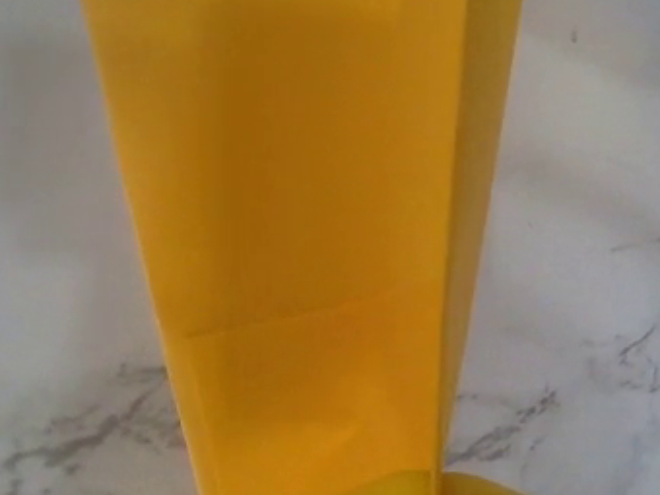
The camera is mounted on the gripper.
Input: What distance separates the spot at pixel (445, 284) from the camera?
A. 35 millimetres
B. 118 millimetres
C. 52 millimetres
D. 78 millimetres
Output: B
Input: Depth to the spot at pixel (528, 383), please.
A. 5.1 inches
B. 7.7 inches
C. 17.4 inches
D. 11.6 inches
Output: A
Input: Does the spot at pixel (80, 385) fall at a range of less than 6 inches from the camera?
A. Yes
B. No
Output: A
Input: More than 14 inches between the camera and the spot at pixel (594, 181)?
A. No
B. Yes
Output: A
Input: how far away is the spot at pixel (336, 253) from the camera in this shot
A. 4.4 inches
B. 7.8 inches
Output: A
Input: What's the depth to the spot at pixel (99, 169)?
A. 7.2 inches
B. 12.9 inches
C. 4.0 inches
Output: C
